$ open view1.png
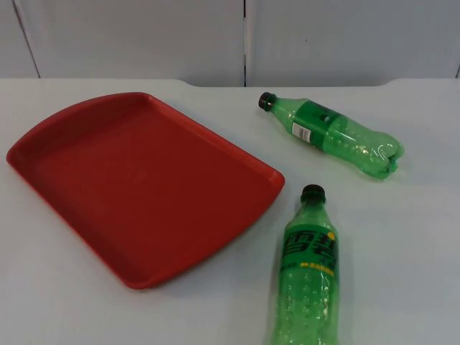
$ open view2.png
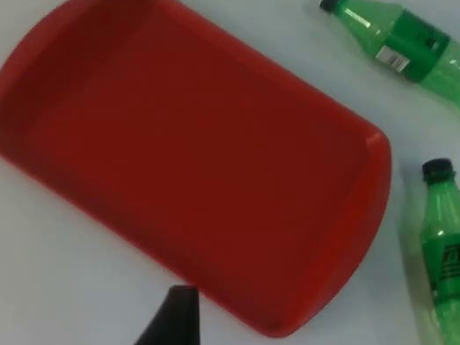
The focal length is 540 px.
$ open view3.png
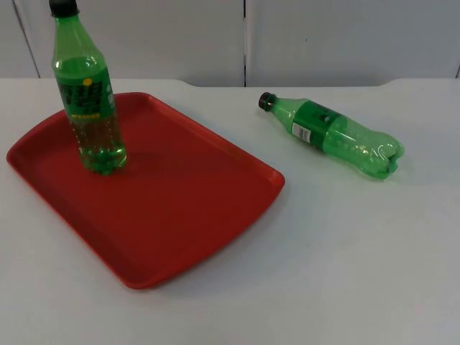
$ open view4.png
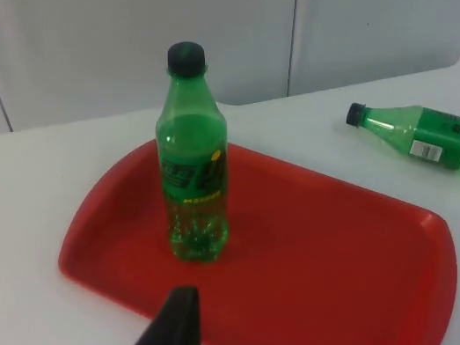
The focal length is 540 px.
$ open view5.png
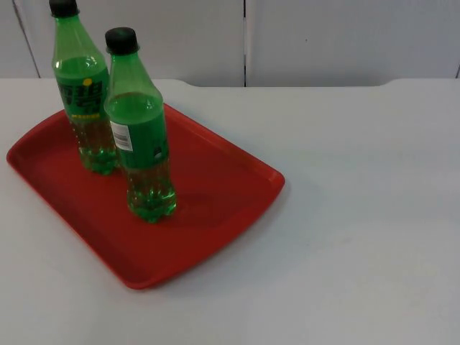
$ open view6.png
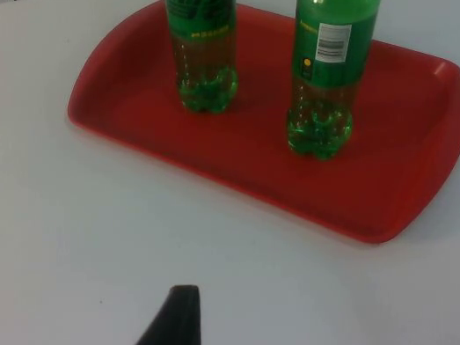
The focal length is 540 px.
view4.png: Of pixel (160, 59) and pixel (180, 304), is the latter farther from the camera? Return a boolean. False
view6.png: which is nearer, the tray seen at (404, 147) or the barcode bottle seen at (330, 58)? The barcode bottle
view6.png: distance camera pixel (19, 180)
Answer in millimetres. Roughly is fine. 506 millimetres
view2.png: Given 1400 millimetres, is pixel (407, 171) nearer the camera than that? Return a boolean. True
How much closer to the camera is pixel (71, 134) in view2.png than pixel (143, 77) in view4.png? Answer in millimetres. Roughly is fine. 200 millimetres
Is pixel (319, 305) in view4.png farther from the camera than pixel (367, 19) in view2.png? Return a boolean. False
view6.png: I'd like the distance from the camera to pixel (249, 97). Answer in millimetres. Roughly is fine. 571 millimetres
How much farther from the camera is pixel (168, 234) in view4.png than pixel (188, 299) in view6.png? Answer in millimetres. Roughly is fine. 442 millimetres
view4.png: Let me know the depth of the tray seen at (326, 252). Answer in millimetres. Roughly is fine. 570 millimetres
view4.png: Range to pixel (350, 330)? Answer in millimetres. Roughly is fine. 506 millimetres
